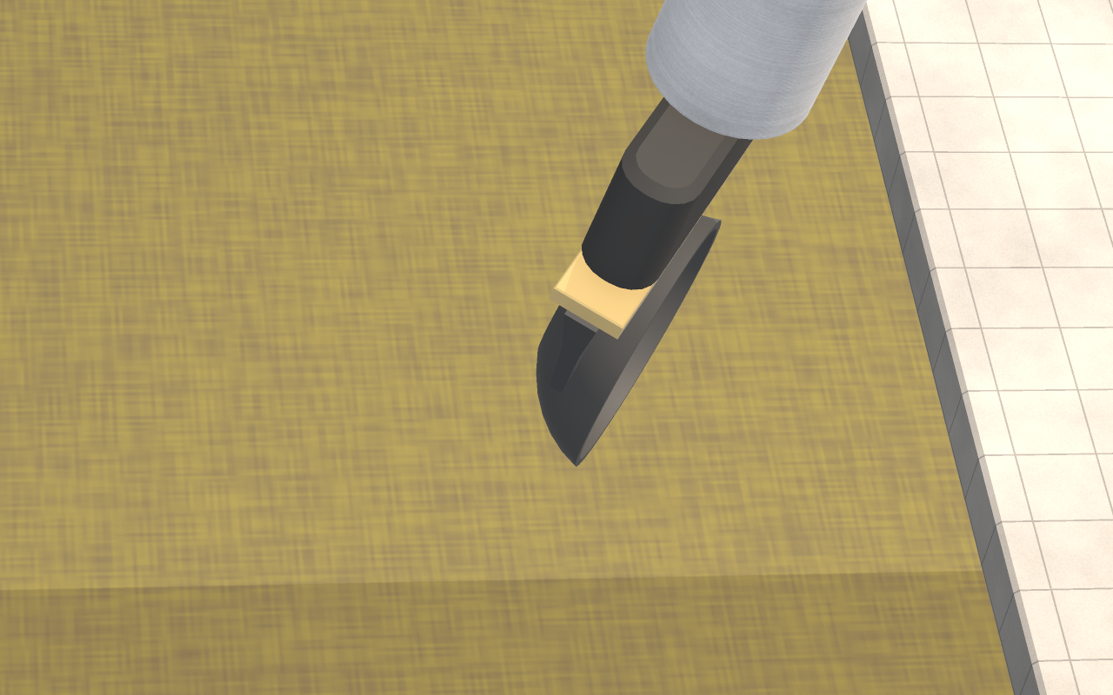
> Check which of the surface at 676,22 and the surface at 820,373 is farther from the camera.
The surface at 820,373.
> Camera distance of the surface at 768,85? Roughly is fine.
101 cm.
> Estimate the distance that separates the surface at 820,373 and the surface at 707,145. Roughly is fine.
162 cm.
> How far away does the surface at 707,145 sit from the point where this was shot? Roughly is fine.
102 cm.
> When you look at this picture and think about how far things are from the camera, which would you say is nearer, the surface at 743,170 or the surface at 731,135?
The surface at 731,135.
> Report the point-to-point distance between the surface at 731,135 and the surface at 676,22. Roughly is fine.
4 cm.
